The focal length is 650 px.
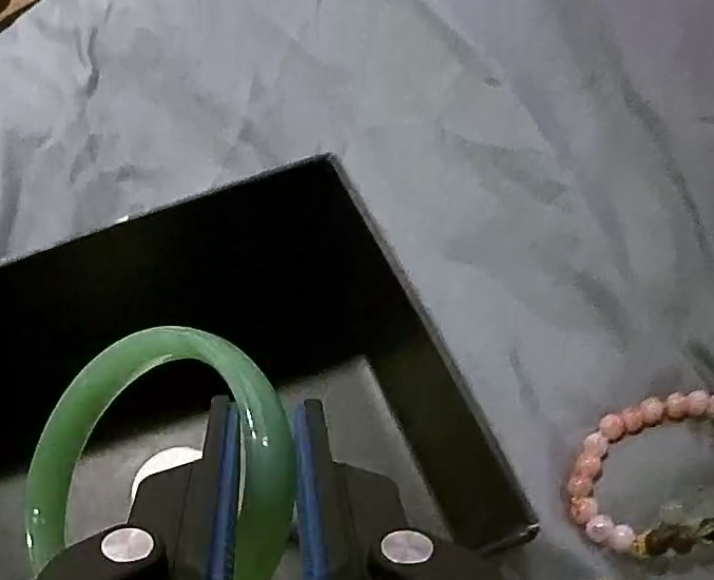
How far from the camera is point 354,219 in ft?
0.59

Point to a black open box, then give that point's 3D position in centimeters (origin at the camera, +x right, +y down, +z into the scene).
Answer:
(377, 258), at (0.5, -0.8, 17.2)

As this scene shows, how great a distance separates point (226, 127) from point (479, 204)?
0.11 m

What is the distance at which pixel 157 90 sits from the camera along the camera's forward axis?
0.26m

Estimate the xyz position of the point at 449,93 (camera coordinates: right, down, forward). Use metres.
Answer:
(0.041, -0.082, 0.266)

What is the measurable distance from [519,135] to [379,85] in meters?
0.07

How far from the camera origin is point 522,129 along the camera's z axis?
25.3 cm

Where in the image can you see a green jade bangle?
(155, 427)

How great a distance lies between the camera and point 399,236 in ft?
0.81

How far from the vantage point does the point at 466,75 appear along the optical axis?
267mm

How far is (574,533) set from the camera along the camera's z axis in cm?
17.9

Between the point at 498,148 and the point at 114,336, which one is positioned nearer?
the point at 114,336

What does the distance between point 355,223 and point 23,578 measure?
152 mm

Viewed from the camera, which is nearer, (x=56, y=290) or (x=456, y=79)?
(x=56, y=290)

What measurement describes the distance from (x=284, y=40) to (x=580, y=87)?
0.443 feet

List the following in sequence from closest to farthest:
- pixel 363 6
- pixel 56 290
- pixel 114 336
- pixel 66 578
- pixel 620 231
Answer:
pixel 66 578, pixel 56 290, pixel 114 336, pixel 620 231, pixel 363 6

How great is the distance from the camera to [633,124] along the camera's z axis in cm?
25.8

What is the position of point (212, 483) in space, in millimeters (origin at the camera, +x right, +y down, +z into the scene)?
(-22, 30, 95)

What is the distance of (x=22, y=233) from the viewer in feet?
0.75
